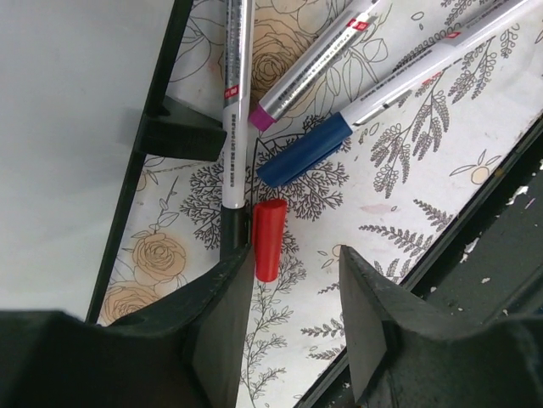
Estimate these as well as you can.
**Please tell me the depth of the spot at pixel (487, 167) as seen from the camera.
[A] 15.5 cm
[B] 25.9 cm**
A

**Can you measure the spot at pixel (458, 48) to the spot at pixel (423, 35) in centimeters?**
1.5 cm

**Please report the distance between the lens and the spot at pixel (458, 48).
[A] 12.6 cm
[B] 8.7 cm**
A

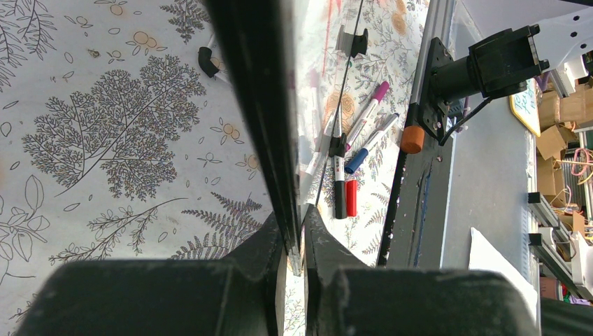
**Please tell me the depth of the spot at pixel (383, 146) as seen from the camera.
[A] 40.5 cm
[B] 60.1 cm**
A

**Can you measure the spot at pixel (466, 13) to the spot at pixel (387, 47)?
[A] 38.2 cm
[B] 23.3 cm**
A

**Please report the distance between the lens and the spot at pixel (518, 47).
[A] 39.4 cm
[B] 20.5 cm**
A

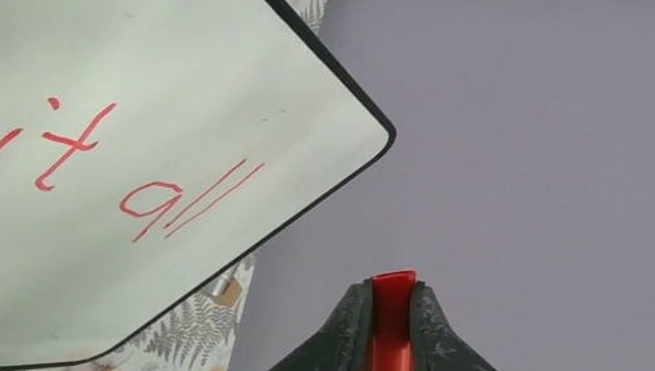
**Please tell me the depth of the spot at pixel (362, 3) as seen from the camera.
[A] 43.4 cm
[B] 80.2 cm
[C] 148.0 cm
[D] 273.1 cm**
B

**Can you measure the spot at pixel (362, 3) to the spot at pixel (209, 250)?
[A] 25.5 cm
[B] 53.3 cm**
B

**Please report the distance between the lens and the spot at pixel (446, 175).
[A] 629.4 cm
[B] 143.6 cm
[C] 300.7 cm
[D] 68.6 cm**
D

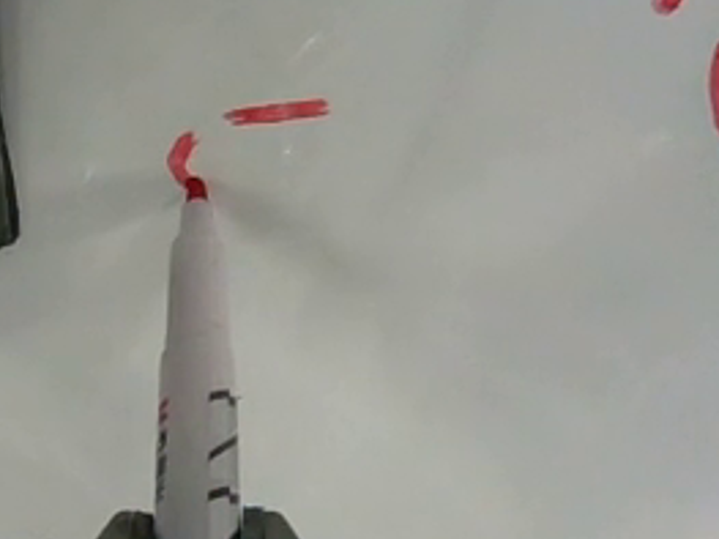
**Please tell me the depth of the spot at pixel (690, 225) as seen from the camera.
[A] 32.9 cm
[B] 17.1 cm**
B

**Can you measure the spot at pixel (389, 236) to the spot at pixel (654, 485)?
[A] 13.5 cm
[B] 6.6 cm
[C] 27.6 cm**
B

**Please report the distance between the lens and the spot at pixel (389, 236).
[A] 17.8 cm
[B] 47.3 cm
[C] 29.0 cm**
A

